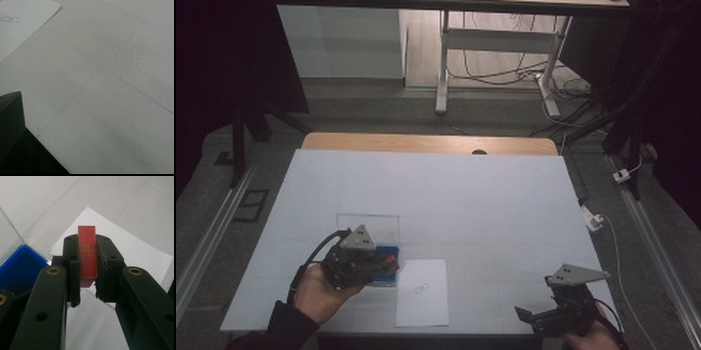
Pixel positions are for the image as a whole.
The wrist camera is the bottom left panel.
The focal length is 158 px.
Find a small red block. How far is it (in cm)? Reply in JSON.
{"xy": [88, 256], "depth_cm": 10.6}
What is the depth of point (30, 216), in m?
0.227
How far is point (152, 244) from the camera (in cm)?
22.8
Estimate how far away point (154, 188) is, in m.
0.274
